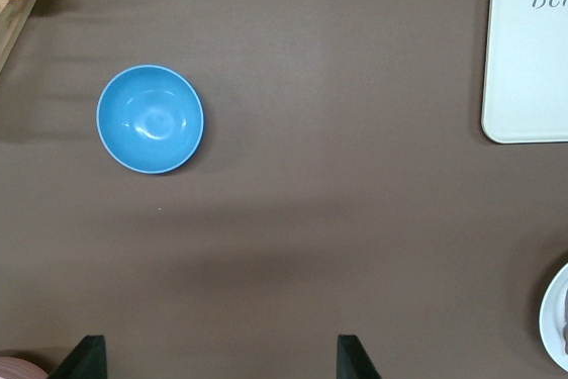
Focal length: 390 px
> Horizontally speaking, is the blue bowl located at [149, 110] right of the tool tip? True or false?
False
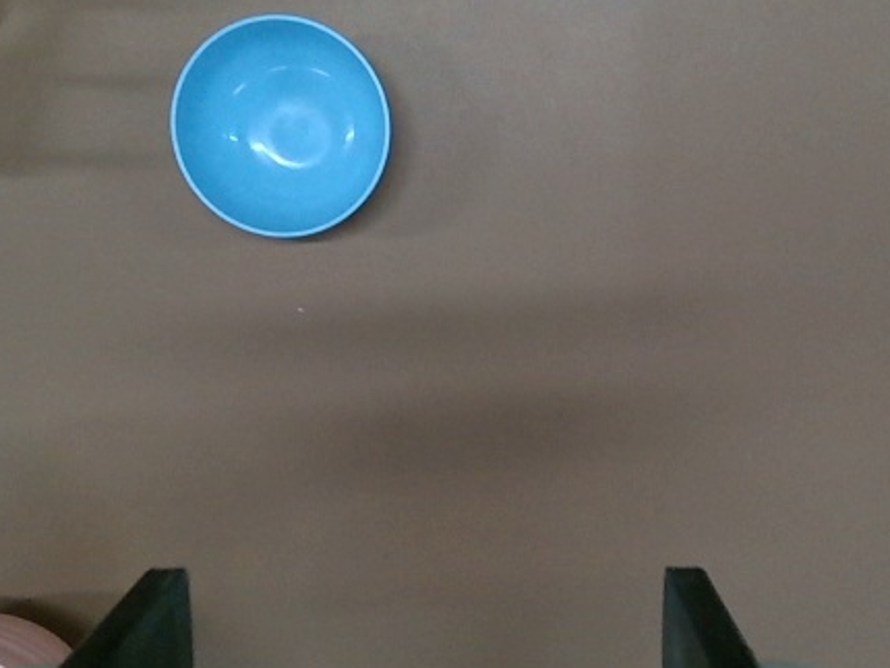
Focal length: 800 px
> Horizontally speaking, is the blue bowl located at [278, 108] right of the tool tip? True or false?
False
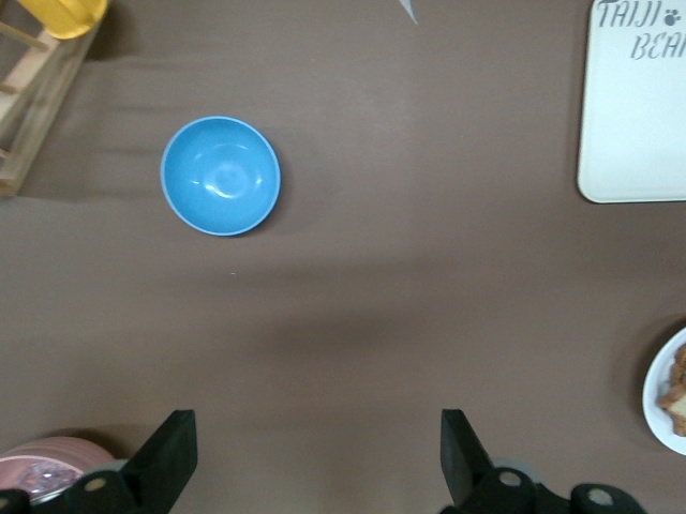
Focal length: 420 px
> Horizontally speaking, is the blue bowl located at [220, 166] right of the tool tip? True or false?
False
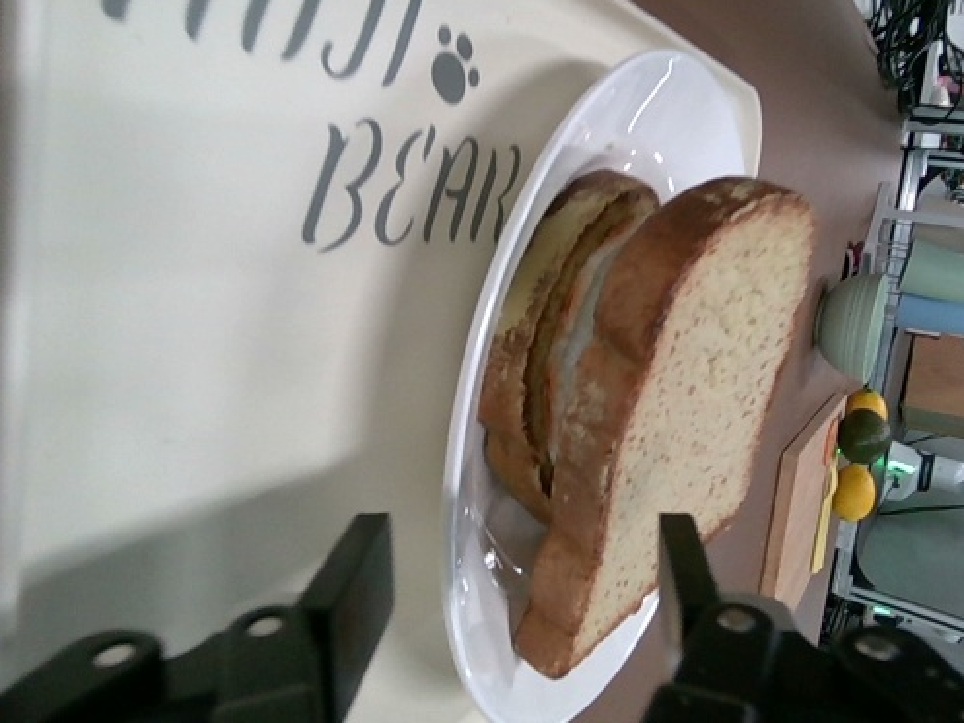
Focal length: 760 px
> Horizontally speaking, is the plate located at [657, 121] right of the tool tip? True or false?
True
